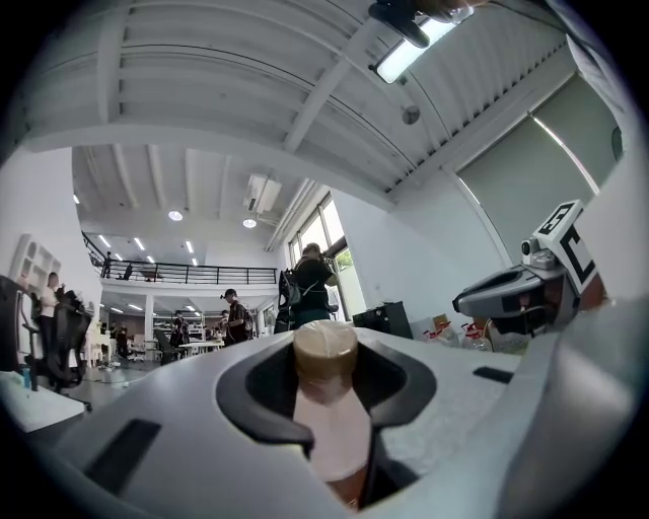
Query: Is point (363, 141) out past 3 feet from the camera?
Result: Yes
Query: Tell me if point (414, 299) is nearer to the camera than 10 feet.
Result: Yes
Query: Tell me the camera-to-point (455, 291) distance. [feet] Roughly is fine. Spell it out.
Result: Six feet
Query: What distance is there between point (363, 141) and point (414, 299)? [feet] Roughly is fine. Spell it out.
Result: Eight feet
